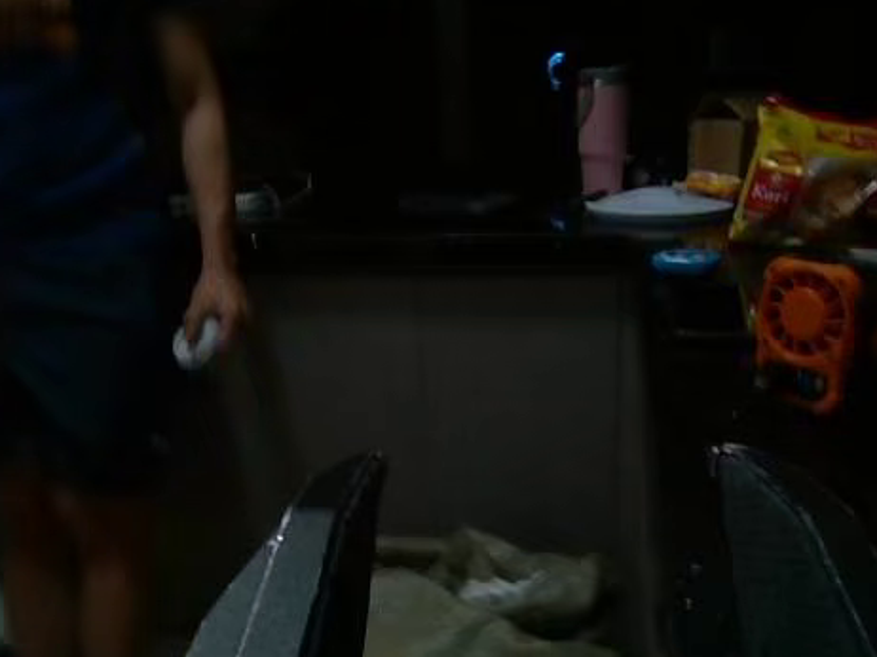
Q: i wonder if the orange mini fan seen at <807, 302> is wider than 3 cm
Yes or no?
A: yes
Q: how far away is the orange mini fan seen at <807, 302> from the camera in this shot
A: around 17 in
